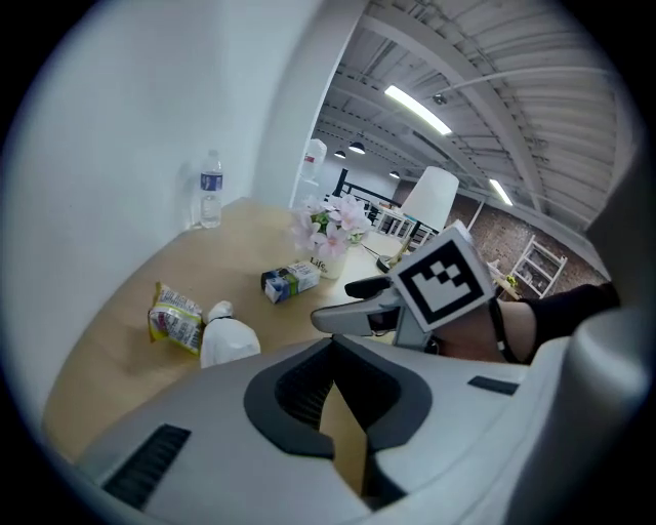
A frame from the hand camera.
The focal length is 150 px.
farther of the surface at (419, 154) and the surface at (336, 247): surface at (419, 154)
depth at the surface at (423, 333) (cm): 11.3
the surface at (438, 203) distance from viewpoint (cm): 39.1
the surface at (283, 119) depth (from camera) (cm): 74.3
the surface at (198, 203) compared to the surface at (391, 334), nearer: surface at (391, 334)
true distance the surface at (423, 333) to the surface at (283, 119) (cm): 118.2
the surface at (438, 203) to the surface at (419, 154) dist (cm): 518.2
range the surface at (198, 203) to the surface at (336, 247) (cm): 43.3
